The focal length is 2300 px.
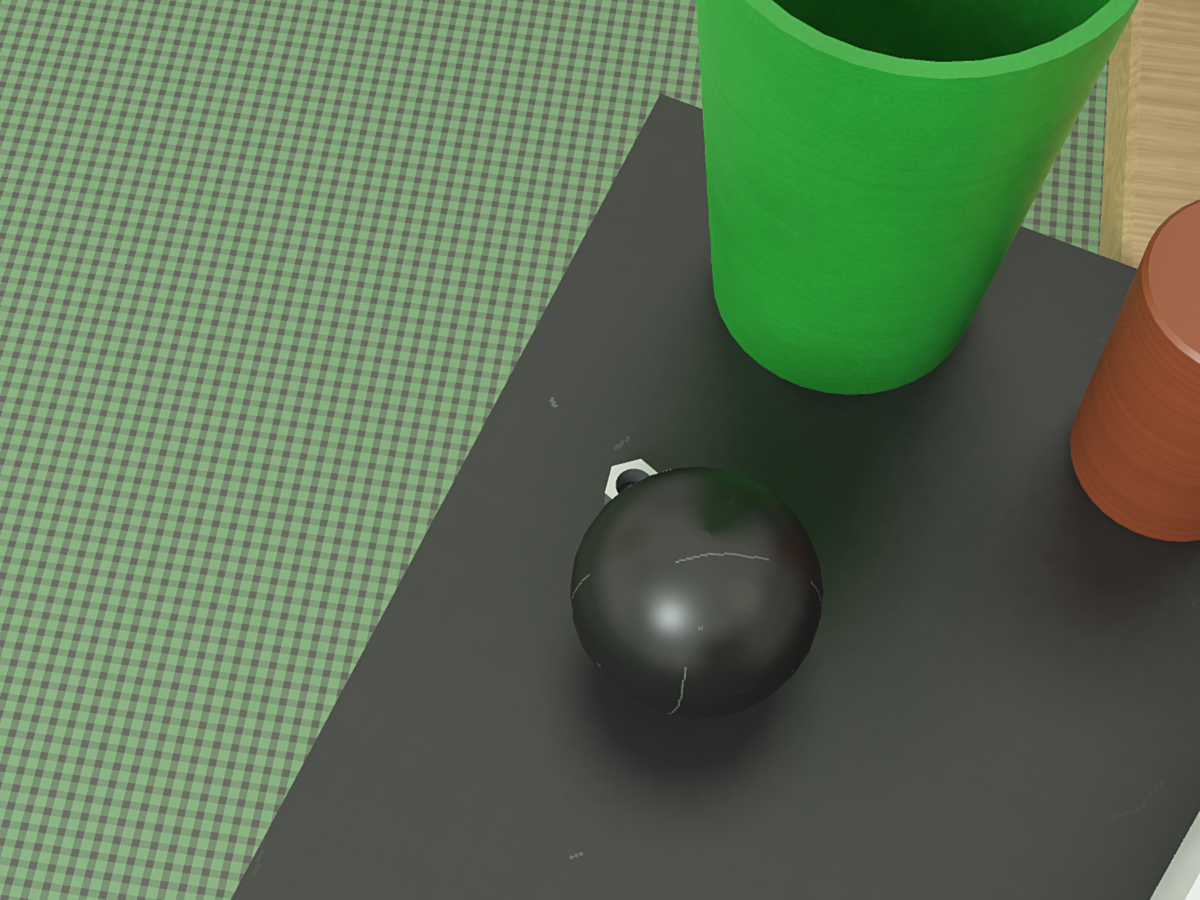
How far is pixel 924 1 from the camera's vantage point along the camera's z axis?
0.412 meters

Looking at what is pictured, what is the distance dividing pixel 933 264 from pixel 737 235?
3.6 cm

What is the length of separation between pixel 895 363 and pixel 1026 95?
0.091 meters

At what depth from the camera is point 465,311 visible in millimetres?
1150

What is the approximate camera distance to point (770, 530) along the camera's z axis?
0.377 metres

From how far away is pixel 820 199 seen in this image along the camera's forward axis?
37.1 cm

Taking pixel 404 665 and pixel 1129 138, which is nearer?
pixel 404 665

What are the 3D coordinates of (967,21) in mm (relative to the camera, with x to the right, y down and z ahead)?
(66, -76, 411)

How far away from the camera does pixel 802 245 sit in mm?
387

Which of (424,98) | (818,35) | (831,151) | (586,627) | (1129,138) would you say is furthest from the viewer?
(424,98)

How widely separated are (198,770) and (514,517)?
0.647m

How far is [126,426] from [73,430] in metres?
0.025

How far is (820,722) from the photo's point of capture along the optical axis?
0.403 m

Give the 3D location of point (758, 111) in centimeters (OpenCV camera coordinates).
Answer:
(2.5, -5.3, 36.0)

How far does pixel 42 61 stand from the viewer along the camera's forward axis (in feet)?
3.996

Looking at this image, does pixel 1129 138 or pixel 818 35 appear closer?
pixel 818 35

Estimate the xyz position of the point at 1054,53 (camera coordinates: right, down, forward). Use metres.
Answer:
(0.066, -0.058, 0.334)

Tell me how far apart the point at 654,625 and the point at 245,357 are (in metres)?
0.789

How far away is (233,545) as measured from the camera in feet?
3.564

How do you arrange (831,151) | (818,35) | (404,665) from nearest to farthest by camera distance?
(818,35), (831,151), (404,665)

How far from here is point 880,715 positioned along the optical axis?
1.326 ft

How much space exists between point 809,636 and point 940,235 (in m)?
0.070

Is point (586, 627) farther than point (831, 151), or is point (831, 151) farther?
point (586, 627)
